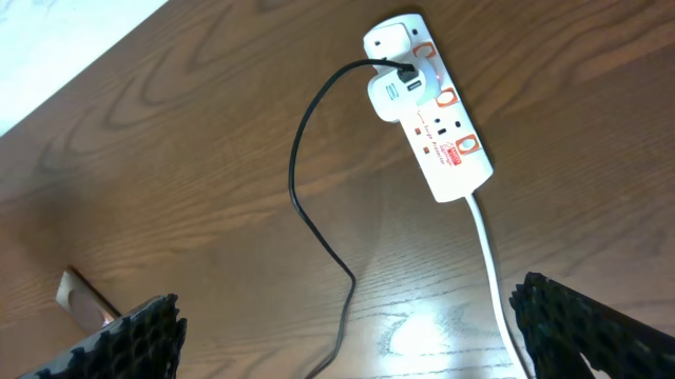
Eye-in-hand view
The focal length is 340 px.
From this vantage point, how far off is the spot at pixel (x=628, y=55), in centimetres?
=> Approx. 32.1 cm
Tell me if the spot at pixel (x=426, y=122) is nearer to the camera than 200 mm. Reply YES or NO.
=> NO
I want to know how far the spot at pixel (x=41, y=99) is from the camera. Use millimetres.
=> Approx. 603 mm
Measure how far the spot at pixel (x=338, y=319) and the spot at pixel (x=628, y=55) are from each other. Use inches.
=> Approx. 16.7 in
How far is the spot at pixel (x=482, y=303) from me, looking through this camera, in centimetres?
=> Approx. 38.3 cm
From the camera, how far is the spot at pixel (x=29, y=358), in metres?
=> Approx. 0.689 m
